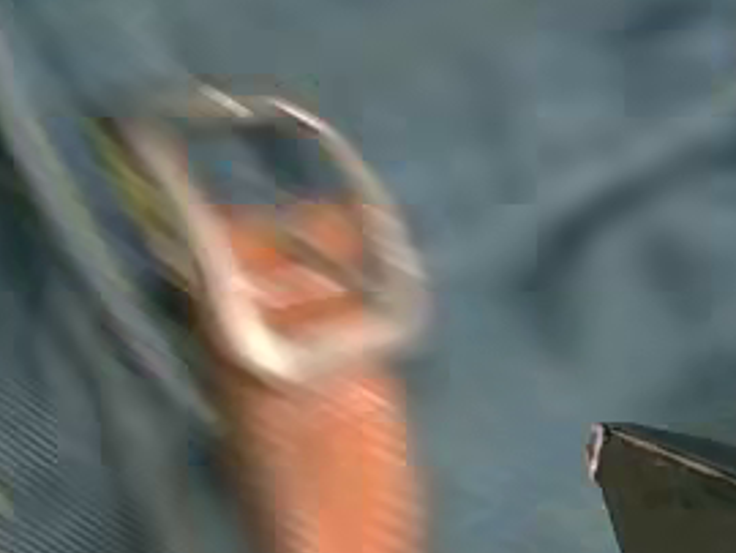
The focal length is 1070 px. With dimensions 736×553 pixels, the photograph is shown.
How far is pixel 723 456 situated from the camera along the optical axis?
3.44 inches

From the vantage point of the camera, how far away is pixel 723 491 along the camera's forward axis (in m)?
0.082

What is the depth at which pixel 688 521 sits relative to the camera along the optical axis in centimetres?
8.7

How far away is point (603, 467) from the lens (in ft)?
0.344
